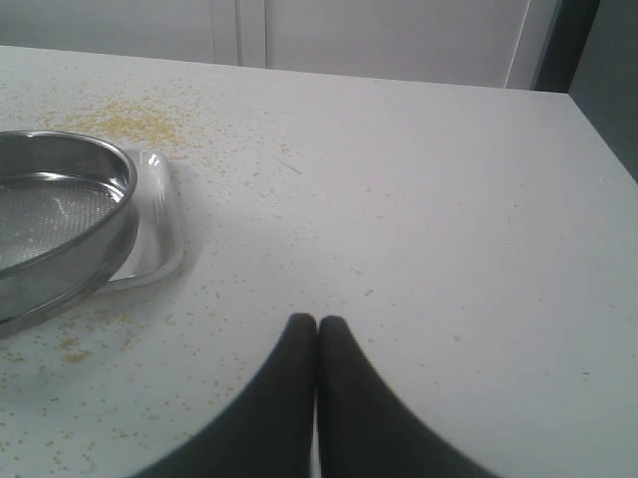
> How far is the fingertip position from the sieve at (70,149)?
Approx. 0.356 metres.
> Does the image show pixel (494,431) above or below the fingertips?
Below.
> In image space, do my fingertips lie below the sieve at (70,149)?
Yes.
